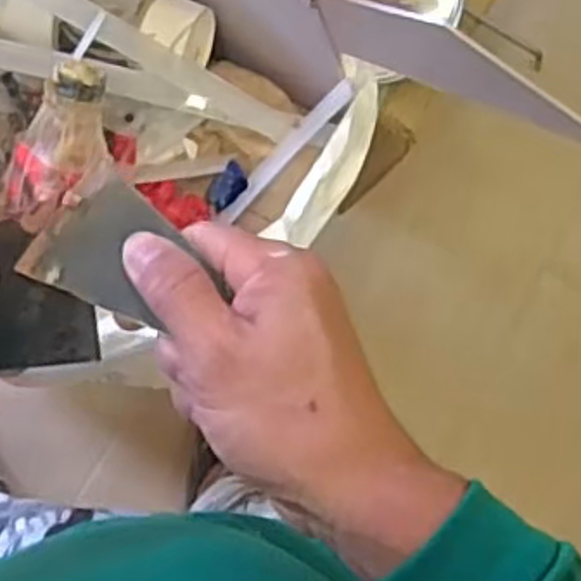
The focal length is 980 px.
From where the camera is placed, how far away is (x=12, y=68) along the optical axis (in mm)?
634

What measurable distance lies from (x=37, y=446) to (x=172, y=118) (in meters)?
0.741

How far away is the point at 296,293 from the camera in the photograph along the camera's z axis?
36.1 centimetres

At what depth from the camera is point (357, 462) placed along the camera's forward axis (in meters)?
0.348

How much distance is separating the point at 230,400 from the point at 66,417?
39.34 inches

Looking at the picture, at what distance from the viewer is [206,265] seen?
0.386 metres

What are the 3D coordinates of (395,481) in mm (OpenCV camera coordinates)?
(36, 65, 348)

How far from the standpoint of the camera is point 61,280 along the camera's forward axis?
0.389m

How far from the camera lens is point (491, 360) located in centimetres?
137.0

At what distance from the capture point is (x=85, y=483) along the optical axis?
1.319m

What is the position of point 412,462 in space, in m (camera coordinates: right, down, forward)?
(0.043, 0.060, 0.354)

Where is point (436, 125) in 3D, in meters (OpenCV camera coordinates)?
(0.195, -0.221, 1.287)

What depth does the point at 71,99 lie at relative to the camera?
58.5cm

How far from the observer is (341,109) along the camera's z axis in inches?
25.70
